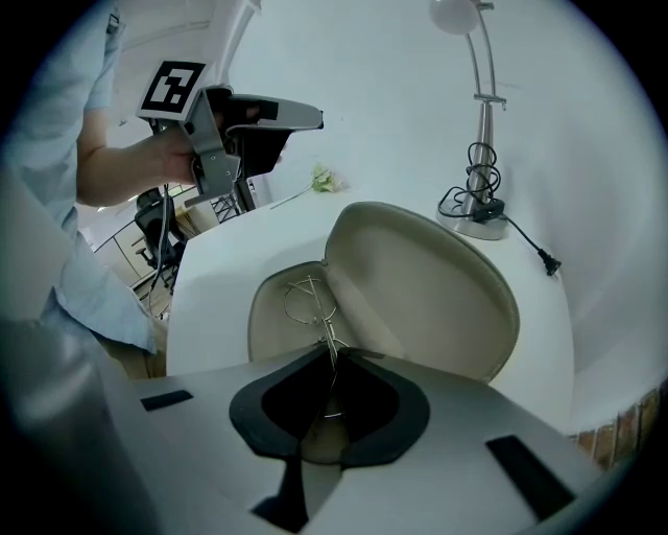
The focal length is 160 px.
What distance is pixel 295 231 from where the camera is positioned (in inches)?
12.73

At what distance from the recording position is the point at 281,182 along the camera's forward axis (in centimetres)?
97.2

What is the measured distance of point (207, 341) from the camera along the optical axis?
0.153 metres

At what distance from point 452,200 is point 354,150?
0.363 m

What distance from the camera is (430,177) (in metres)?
0.333

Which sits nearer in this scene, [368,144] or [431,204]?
[431,204]

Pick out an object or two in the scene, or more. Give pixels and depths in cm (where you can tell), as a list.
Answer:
- open glasses case (424, 288)
- table (235, 246): 32.0 cm
- wire glasses (306, 302)

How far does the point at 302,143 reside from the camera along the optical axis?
2.036ft

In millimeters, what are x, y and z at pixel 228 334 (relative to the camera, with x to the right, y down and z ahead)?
(-127, 78, 158)

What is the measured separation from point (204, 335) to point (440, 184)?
549 millimetres

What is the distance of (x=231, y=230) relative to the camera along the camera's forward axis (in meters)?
0.402

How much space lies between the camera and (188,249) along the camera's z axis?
37.0 centimetres

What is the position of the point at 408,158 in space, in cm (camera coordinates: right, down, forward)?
(19.6, -29.7, 34.8)

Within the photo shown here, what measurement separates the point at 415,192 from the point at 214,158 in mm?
450

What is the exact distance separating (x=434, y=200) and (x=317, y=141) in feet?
1.703

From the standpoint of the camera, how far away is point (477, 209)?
0.214 m

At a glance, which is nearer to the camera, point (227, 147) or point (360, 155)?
point (227, 147)
